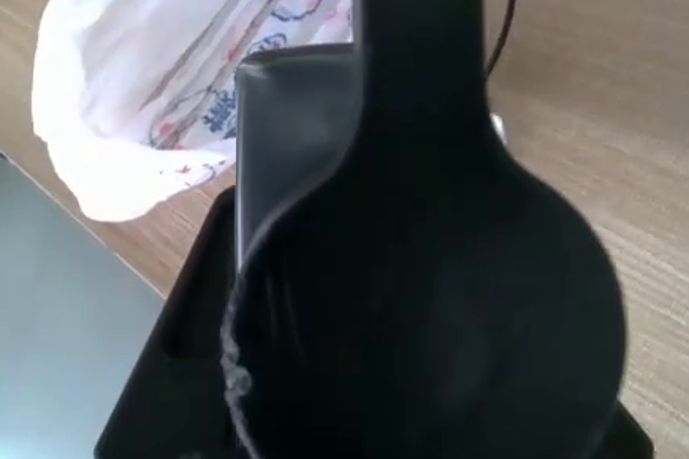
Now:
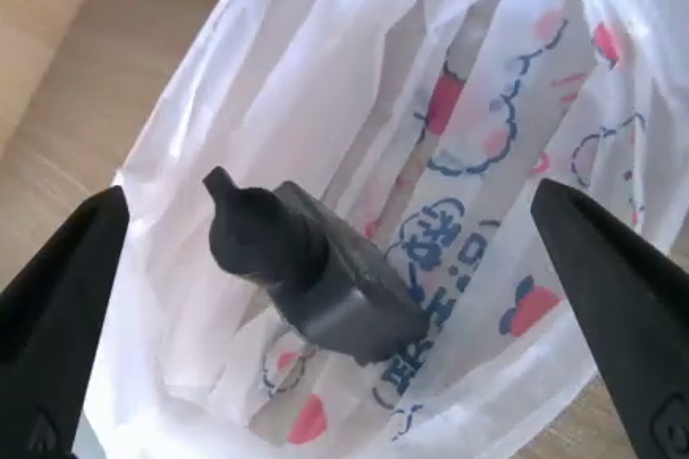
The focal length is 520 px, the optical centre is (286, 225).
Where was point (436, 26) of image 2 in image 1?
out of view
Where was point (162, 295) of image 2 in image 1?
[88, 75]
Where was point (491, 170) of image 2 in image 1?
[305, 17]
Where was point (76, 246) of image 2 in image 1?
on the gripper
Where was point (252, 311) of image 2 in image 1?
[148, 98]
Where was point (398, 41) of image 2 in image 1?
out of view
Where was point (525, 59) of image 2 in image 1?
out of view
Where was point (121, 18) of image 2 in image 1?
out of view
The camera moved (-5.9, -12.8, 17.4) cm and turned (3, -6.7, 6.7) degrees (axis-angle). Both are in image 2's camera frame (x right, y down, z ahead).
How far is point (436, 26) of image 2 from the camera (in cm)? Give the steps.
In image 1: out of view, so can't triangulate
Depth by eye ≈ 30.3 cm
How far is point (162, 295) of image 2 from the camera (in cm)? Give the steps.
In image 1: (88, 75)
Lens distortion: small
With the camera's turn undone = (88, 75) rotated by (-3, 6.7, -6.7) degrees = (143, 128)
Shift in y = 128 - 295 = -167 px
Pixels from centre = 128 - 225 = -97 px
Depth = (focal length × move down - pixels from centre × move ahead) / shift = (520 × (-12.8) - (-97) × 17.4) / (-167) = (-6656 - (-1687.8)) / (-167) = -4968.2 / (-167) = 29.7 cm
